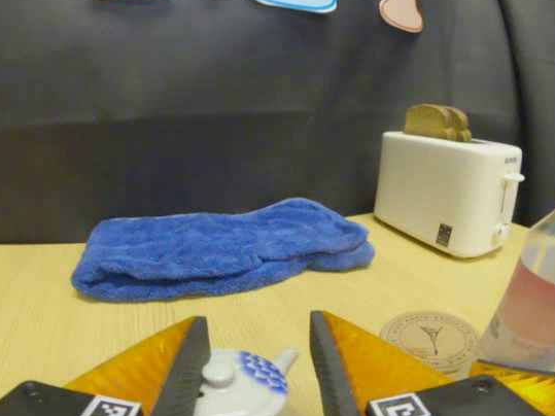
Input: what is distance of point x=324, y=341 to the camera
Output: about 124 mm
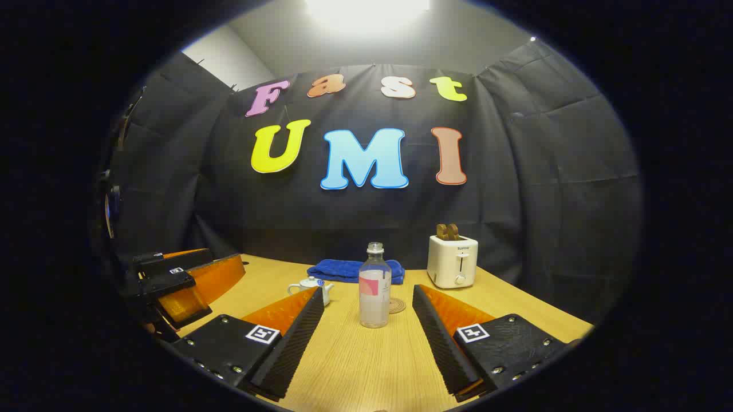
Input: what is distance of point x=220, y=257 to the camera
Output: about 643 mm
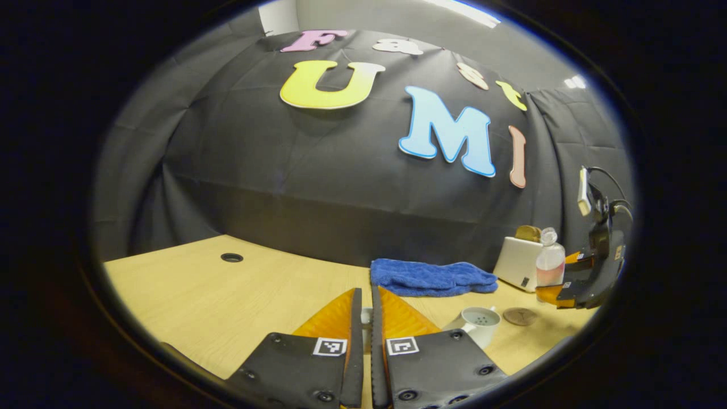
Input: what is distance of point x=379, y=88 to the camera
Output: about 499 mm
